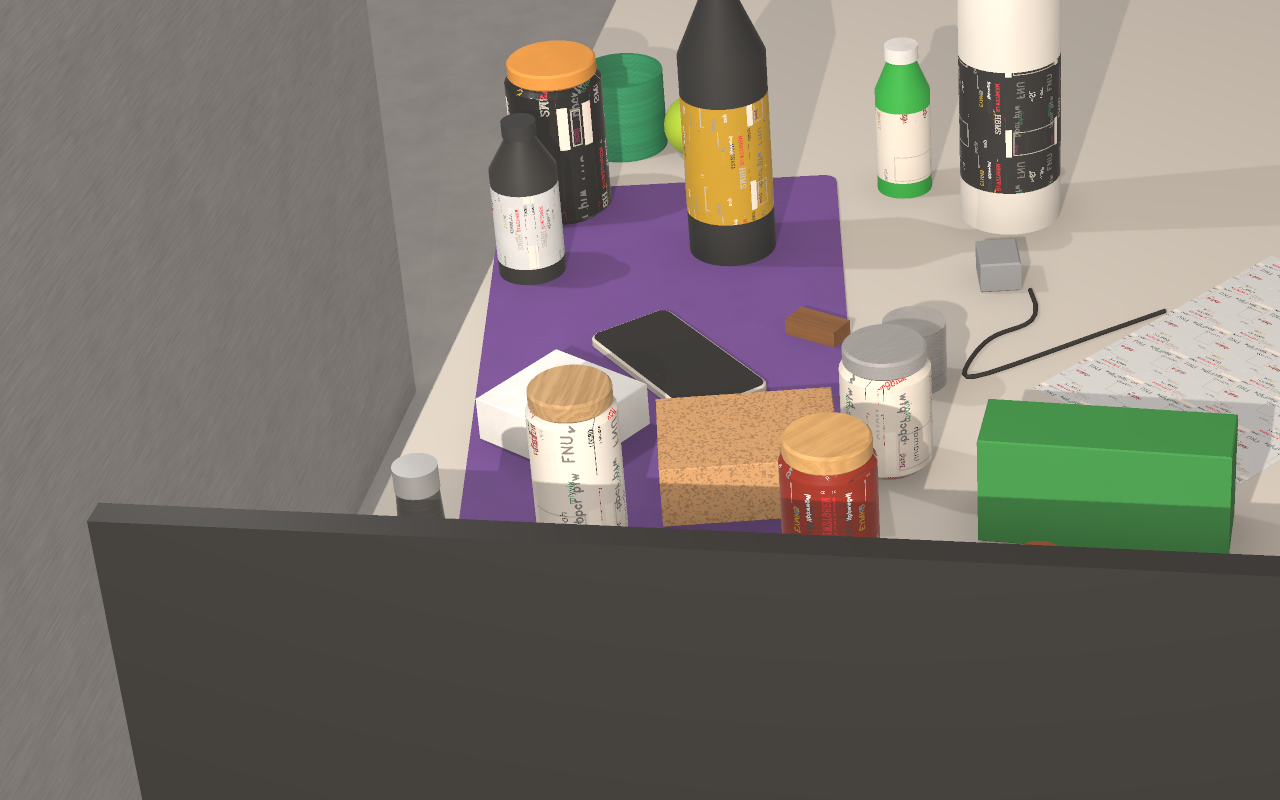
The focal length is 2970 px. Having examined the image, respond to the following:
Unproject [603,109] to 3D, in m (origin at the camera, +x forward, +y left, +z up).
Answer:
(2.648, 0.033, 0.259)

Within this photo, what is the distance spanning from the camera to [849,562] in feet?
5.42

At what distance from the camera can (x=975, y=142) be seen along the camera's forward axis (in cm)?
256.8

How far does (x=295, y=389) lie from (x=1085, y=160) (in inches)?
36.76

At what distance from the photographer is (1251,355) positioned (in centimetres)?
239.3

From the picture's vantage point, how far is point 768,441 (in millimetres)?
2233

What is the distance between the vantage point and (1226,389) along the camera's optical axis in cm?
235.1

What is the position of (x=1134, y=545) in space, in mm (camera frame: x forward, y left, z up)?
(2162, -360, -106)

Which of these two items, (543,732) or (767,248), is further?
(767,248)

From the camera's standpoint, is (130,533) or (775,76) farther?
(775,76)

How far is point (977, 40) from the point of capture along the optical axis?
251.6 centimetres

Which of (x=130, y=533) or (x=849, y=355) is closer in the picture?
(x=130, y=533)

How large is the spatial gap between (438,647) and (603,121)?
0.99m

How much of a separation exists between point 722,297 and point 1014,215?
0.27m

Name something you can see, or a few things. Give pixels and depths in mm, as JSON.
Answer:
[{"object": "jar", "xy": [575, 447], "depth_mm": 2144}, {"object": "phone", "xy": [675, 358], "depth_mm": 2434}]

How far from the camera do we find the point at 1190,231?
258.0cm

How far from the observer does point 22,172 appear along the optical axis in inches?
96.37

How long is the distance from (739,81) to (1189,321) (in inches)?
16.69
